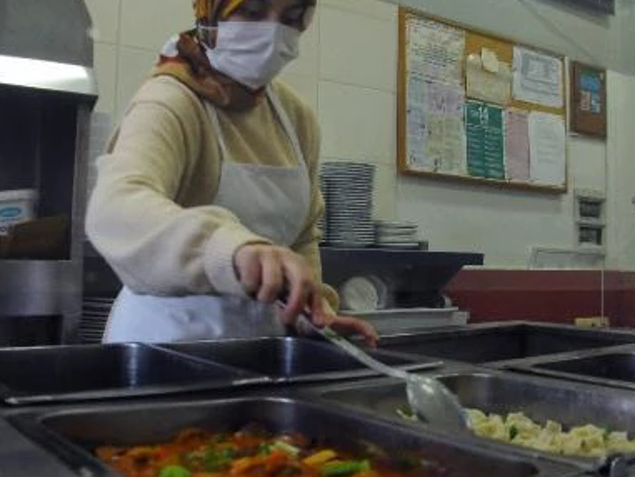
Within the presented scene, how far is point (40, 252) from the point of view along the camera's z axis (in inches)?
97.7

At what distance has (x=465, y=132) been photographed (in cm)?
425

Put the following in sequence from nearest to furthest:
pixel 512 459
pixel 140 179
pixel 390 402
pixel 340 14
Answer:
pixel 512 459
pixel 390 402
pixel 140 179
pixel 340 14

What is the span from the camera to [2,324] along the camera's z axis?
259 centimetres

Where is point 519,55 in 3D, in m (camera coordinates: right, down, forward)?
(1.20, -1.09, 4.55)

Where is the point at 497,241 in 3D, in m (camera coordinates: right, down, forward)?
(1.03, 0.01, 4.41)

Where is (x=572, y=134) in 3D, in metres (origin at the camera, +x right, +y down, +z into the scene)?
(1.63, -0.66, 4.86)

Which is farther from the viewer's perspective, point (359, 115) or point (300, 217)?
point (359, 115)

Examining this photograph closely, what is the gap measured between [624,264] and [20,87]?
150 inches

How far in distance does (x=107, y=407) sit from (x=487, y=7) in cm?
115

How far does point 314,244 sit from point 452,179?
2169 mm

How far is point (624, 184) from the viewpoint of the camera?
202 inches

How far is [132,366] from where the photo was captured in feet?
4.80

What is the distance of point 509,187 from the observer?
14.7 feet

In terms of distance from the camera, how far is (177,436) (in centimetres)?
109

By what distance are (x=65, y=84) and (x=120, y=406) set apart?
1.68 meters

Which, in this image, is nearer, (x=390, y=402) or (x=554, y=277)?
(x=390, y=402)

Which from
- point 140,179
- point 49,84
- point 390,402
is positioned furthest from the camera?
point 49,84

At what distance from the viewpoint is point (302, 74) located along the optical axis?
371cm

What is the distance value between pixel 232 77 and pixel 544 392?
42.0 inches

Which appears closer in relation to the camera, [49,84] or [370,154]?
[49,84]

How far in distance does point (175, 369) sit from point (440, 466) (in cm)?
62

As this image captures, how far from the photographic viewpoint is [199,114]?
1.85m
